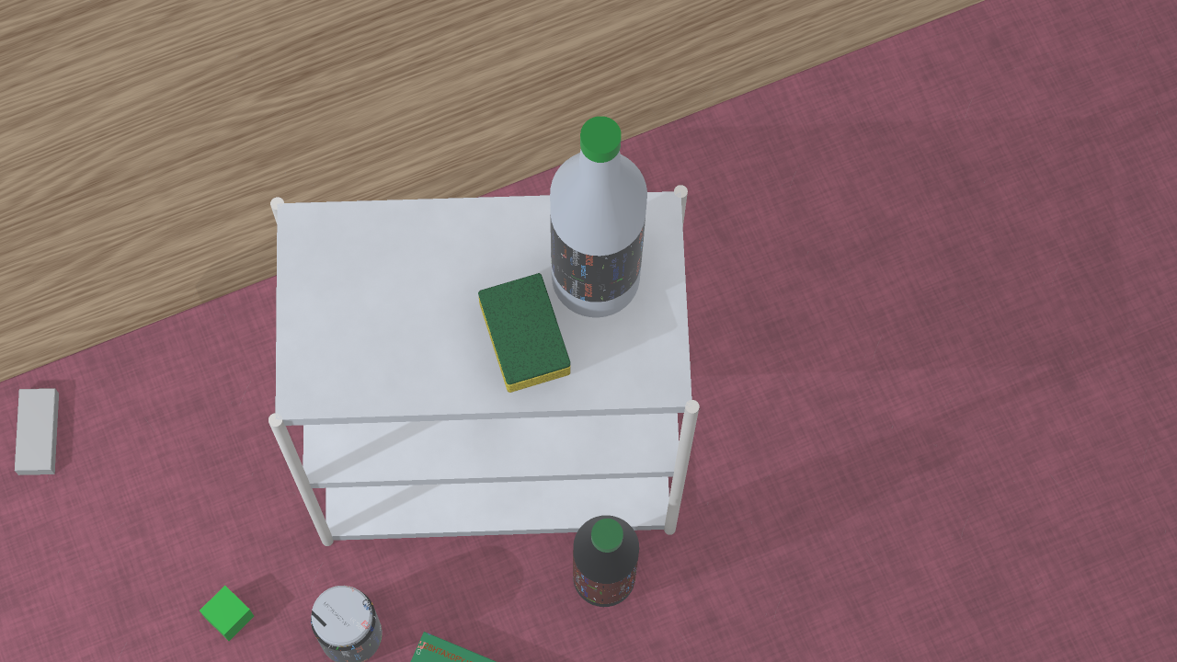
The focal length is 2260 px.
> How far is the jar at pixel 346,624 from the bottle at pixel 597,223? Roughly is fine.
2 feet
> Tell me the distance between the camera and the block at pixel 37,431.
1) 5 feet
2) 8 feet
2) 8 feet
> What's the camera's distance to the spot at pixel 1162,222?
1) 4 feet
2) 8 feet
2) 8 feet
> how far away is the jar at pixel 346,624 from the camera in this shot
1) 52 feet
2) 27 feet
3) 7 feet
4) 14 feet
3) 7 feet
